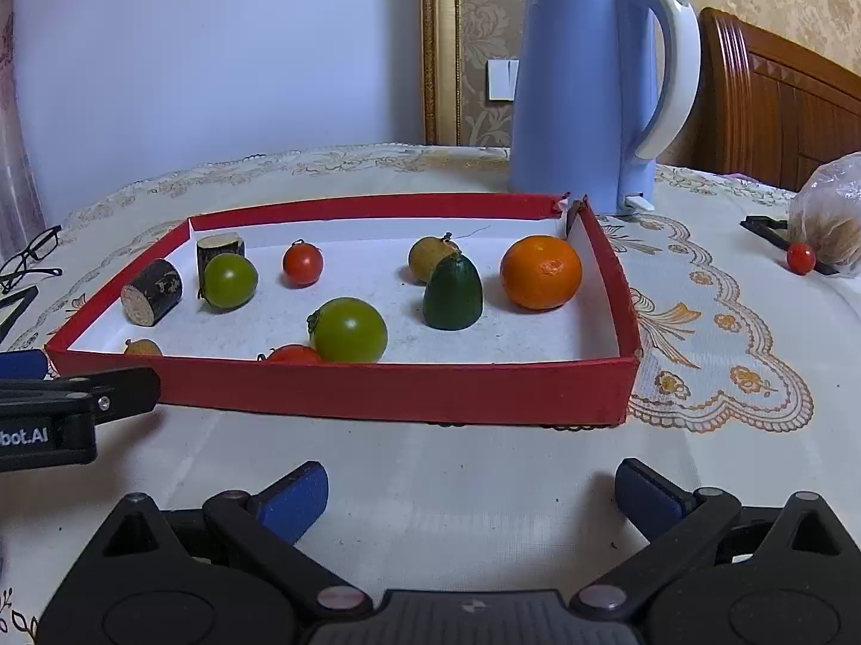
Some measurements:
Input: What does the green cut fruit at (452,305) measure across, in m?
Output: It measures about 0.029 metres.
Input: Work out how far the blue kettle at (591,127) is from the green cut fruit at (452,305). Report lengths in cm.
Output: Close to 23.6 centimetres.
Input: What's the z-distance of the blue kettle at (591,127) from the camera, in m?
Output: It's 0.338 metres away.
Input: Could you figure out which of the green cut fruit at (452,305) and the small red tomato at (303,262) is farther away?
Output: The small red tomato is further away.
